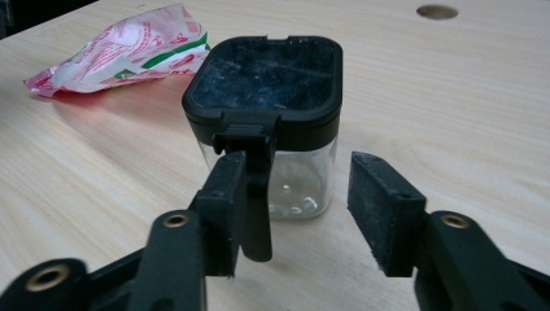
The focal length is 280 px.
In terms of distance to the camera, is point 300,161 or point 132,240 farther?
point 132,240

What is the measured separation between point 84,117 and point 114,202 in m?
0.125

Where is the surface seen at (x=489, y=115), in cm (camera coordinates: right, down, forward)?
(17.2, -3.2, 22.2)

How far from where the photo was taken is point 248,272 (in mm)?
161

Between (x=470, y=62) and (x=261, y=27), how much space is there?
240 mm

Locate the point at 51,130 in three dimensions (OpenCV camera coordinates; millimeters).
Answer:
(-214, -25, 268)

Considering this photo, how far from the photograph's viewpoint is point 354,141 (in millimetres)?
218

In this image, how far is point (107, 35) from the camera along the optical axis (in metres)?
0.299

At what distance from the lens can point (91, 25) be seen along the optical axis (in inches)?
16.93

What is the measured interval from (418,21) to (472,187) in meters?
0.242

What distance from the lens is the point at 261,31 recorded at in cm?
35.7

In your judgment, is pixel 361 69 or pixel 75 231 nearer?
pixel 75 231

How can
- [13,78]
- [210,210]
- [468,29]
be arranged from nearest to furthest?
[210,210] → [468,29] → [13,78]

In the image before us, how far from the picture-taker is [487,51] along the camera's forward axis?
281mm

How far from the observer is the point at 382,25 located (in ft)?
1.107

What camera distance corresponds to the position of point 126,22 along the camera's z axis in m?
0.295

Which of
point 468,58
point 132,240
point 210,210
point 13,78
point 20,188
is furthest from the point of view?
point 13,78

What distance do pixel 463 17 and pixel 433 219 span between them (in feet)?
1.206

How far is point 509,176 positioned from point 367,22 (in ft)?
0.797

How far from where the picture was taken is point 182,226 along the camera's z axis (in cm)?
6.6

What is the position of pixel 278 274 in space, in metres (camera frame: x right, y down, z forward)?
(0.002, 0.067, 0.158)

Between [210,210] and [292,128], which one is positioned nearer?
[210,210]

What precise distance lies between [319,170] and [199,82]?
3.02 inches
